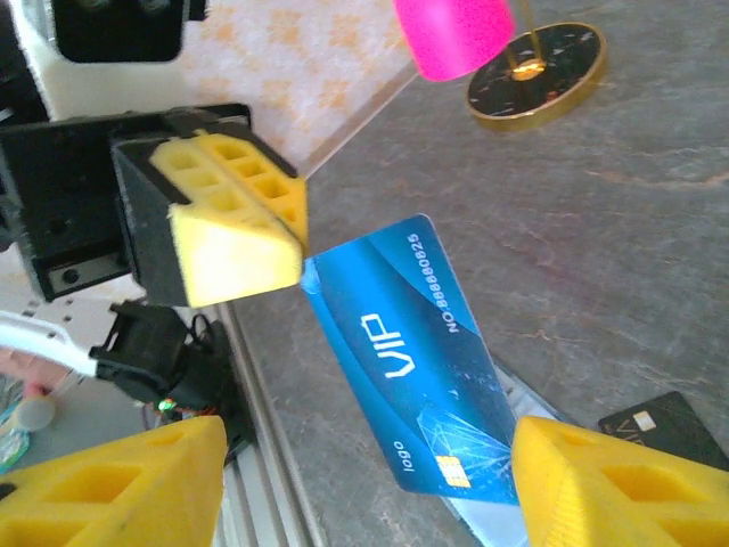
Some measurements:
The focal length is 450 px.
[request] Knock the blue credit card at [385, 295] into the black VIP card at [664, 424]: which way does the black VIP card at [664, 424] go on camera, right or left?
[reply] right
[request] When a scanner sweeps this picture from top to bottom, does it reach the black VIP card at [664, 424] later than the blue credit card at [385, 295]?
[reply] yes
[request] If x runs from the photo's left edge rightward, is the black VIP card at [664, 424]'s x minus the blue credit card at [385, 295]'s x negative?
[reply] no
